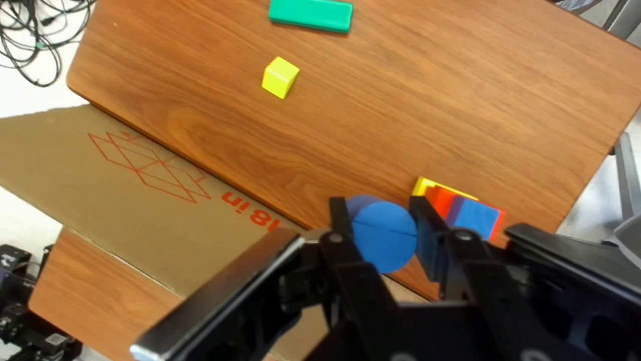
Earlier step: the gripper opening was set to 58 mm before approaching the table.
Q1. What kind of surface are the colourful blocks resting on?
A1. They are resting on a brown wood-grain tabletop.

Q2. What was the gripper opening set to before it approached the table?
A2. The gripper opening was set to 58 mm.

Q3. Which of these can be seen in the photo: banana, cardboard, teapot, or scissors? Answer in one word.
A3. Cardboard

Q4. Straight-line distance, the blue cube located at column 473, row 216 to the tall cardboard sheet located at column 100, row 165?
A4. 36.7 centimetres

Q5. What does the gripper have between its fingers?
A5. It has a rounded blue block between its black fingers.

